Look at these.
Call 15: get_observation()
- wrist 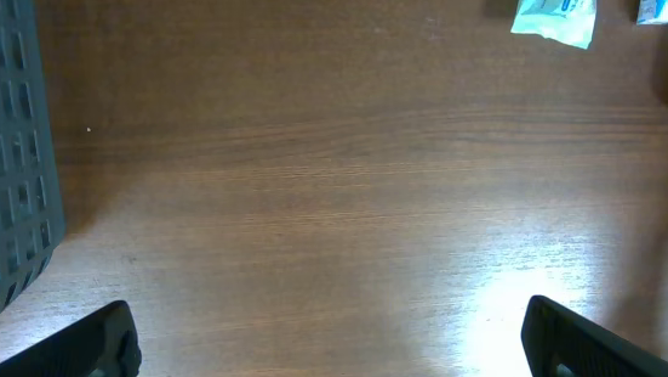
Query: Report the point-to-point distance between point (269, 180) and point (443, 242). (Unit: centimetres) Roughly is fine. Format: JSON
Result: {"estimate_cm": 19}
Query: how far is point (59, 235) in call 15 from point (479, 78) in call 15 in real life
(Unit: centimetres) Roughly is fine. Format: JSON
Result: {"estimate_cm": 42}
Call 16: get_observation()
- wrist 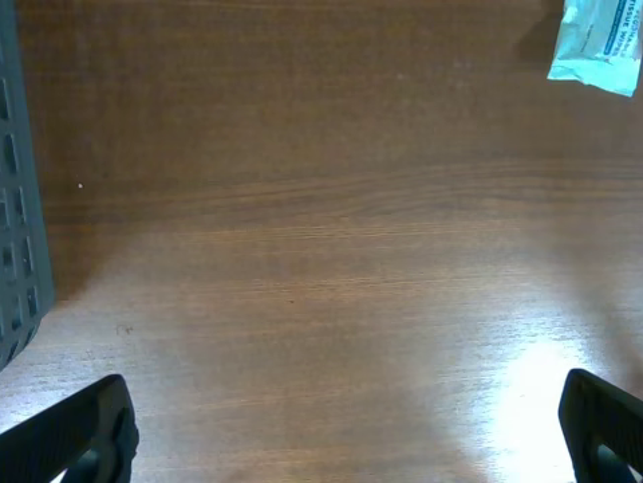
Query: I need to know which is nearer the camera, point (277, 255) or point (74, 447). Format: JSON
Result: {"estimate": "point (74, 447)"}
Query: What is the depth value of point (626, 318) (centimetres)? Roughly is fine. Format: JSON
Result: {"estimate_cm": 41}
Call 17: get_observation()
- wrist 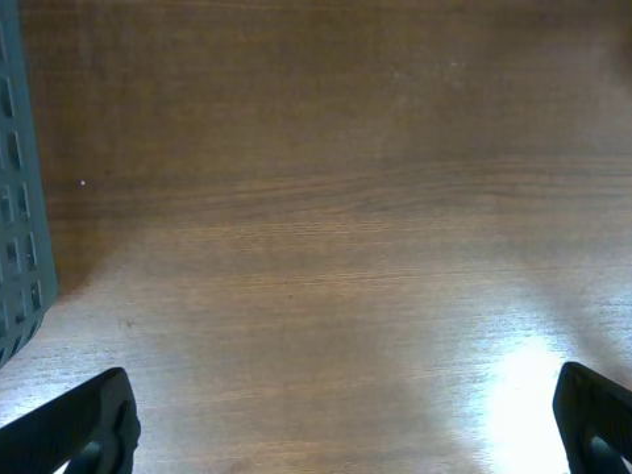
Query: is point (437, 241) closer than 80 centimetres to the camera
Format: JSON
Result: {"estimate": true}
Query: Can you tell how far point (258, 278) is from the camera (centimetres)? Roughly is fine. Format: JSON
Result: {"estimate_cm": 39}
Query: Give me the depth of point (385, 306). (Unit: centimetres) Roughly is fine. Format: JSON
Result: {"estimate_cm": 40}
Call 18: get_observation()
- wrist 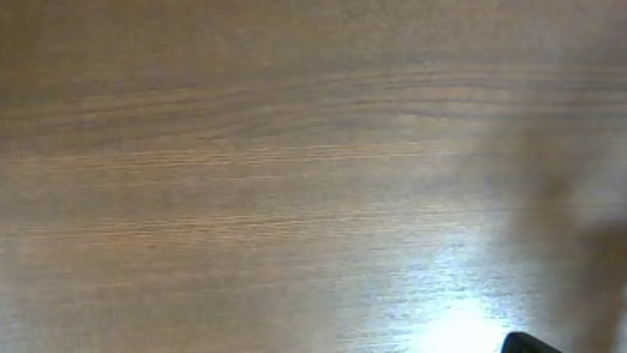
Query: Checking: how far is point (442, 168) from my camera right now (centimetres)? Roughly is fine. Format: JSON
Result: {"estimate_cm": 42}
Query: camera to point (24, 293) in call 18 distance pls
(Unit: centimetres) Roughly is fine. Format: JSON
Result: {"estimate_cm": 36}
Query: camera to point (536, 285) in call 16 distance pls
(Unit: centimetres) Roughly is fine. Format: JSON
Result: {"estimate_cm": 40}
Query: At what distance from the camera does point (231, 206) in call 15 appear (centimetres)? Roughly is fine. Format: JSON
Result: {"estimate_cm": 38}
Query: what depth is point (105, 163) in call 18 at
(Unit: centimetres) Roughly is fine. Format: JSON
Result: {"estimate_cm": 36}
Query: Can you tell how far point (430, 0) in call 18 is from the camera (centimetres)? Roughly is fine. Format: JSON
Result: {"estimate_cm": 40}
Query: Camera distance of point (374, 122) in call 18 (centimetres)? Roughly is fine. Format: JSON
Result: {"estimate_cm": 40}
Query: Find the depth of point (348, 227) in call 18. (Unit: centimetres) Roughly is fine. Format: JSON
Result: {"estimate_cm": 41}
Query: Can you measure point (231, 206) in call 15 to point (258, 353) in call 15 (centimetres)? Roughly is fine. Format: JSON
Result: {"estimate_cm": 16}
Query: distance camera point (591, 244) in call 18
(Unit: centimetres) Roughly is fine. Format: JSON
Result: {"estimate_cm": 46}
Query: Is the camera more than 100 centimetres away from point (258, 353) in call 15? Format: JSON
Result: {"estimate": false}
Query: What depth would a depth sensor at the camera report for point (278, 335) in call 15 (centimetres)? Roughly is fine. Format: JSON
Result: {"estimate_cm": 41}
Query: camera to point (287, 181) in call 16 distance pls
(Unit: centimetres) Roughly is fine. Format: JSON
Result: {"estimate_cm": 38}
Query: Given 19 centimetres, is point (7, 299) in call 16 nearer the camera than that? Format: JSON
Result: {"estimate": false}
